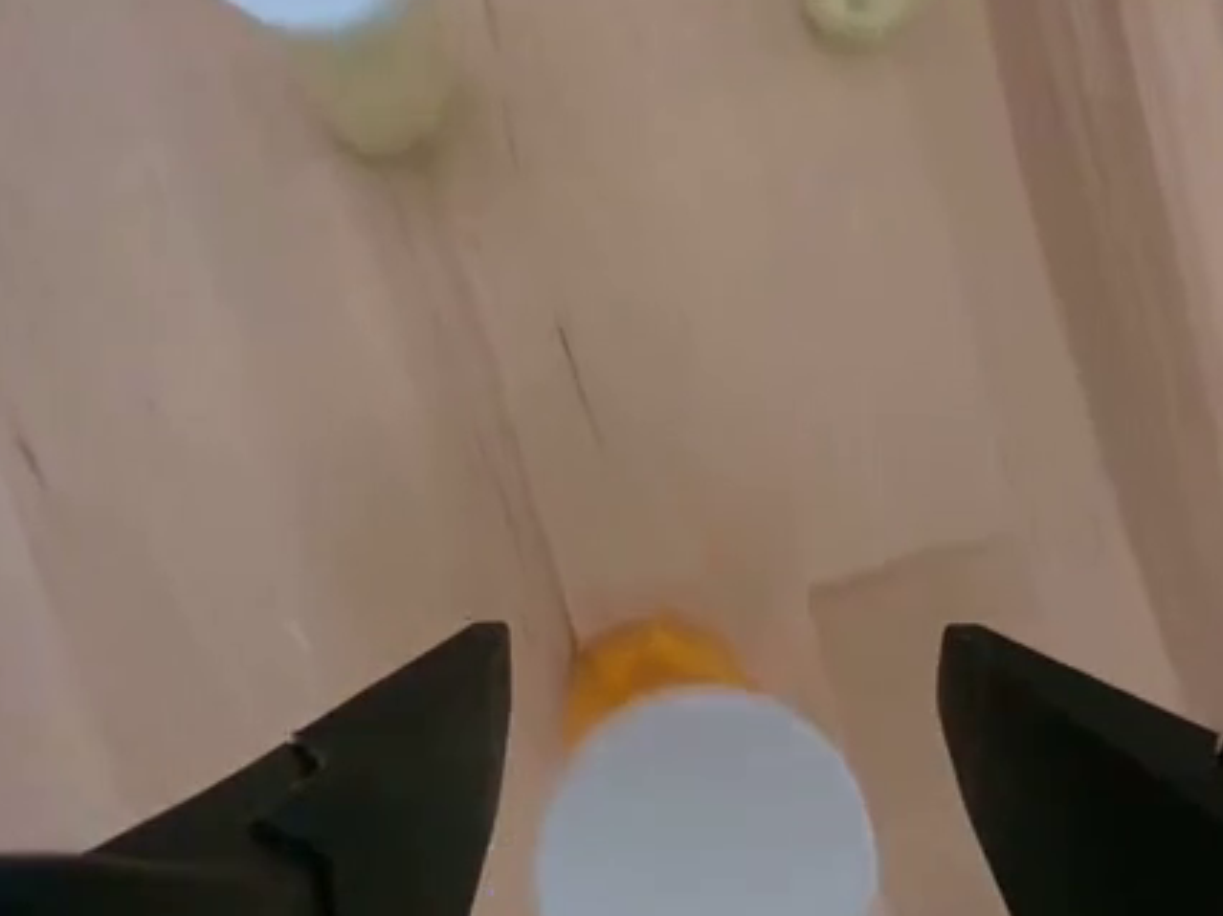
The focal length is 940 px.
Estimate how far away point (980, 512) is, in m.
0.186
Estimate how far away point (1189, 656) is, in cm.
19.2
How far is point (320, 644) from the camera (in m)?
0.175
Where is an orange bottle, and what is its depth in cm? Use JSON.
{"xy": [684, 796], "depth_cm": 11.4}
